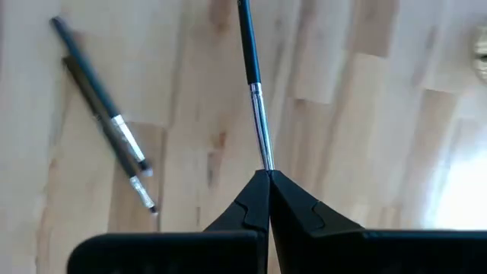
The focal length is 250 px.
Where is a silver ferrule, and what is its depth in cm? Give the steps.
Pixel: (135, 183)
Edges: (132, 177), (151, 207)
Span in the image = sqrt((151 - 132)**2 + (207 - 177)**2) = 36 px
Real span ~ 3.0 cm
Depth = focal length * real span / span in the image = 250 * 3.0 / 36 = 20.8 cm
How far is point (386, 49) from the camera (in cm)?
22.1
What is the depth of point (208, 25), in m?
0.199
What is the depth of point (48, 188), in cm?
20.0
